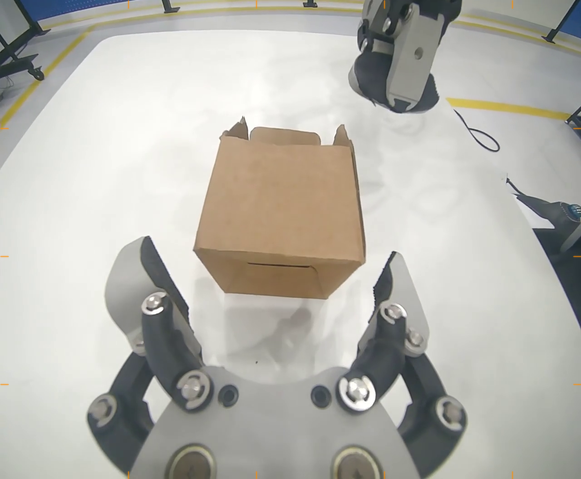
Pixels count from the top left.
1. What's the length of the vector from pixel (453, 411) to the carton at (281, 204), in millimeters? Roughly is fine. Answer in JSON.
{"estimate_mm": 94}
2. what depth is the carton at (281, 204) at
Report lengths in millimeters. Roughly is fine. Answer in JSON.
{"estimate_mm": 99}
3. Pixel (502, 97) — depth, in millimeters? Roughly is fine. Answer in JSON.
{"estimate_mm": 1365}
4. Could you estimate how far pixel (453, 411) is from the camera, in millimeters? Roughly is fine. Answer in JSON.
{"estimate_mm": 60}
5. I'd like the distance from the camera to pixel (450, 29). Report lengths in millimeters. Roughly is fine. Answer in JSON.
{"estimate_mm": 1860}
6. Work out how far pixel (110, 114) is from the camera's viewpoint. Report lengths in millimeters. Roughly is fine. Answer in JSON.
{"estimate_mm": 266}
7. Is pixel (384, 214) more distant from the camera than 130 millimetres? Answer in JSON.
{"estimate": true}
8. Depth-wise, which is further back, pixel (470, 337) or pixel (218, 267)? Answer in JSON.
{"estimate": "pixel (470, 337)"}
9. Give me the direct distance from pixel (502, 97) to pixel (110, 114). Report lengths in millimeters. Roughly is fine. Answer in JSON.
{"estimate_mm": 2278}
